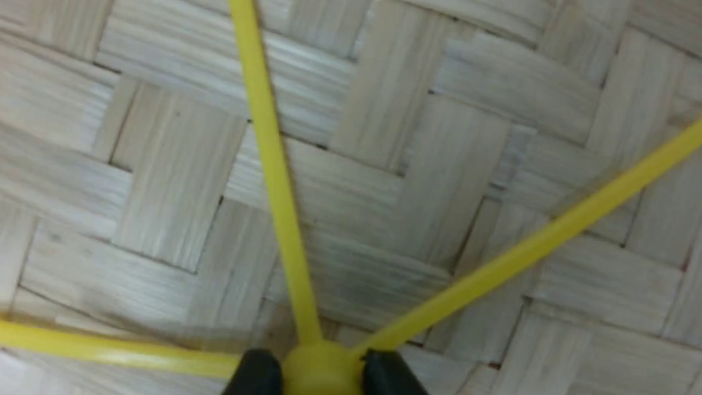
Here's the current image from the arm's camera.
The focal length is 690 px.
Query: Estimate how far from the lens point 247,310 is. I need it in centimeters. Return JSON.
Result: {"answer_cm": 12.1}
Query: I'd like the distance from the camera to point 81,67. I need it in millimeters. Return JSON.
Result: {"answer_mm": 120}
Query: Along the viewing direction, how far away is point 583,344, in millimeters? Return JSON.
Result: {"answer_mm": 128}
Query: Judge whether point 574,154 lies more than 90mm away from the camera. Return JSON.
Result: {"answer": true}
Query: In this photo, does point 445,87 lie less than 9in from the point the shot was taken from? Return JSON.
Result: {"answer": true}
